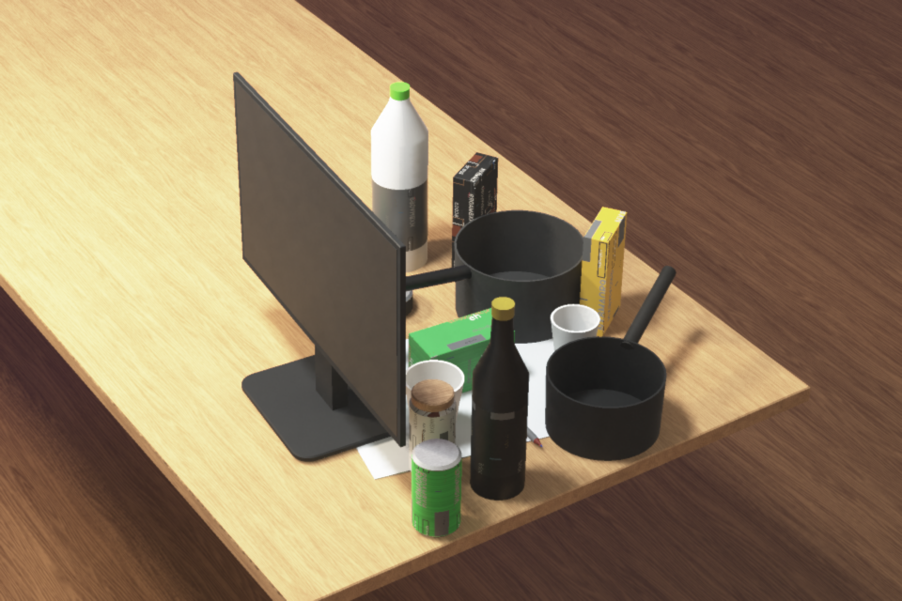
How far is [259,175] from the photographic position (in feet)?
9.727

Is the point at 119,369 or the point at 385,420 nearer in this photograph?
the point at 385,420

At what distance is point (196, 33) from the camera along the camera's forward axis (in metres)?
3.973

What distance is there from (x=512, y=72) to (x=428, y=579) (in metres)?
1.876

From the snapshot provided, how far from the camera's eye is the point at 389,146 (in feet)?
10.415

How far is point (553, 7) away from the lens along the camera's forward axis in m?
5.479

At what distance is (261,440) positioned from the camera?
2947 mm

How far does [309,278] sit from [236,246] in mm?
491

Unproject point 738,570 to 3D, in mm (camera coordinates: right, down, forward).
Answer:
(506, 476, 3672)

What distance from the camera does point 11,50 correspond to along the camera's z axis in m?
3.907

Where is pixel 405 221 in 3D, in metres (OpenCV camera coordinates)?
(-0.071, -0.124, 3.249)

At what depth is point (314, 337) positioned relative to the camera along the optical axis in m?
2.944

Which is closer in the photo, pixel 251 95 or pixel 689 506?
pixel 251 95

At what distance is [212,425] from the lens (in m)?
2.974

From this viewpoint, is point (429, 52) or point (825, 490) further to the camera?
point (429, 52)

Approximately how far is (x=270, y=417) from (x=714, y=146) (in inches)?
85.81

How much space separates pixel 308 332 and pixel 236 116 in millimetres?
328

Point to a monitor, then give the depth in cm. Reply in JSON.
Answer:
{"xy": [320, 290], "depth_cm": 287.0}

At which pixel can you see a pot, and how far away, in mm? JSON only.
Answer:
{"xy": [608, 384], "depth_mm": 3041}
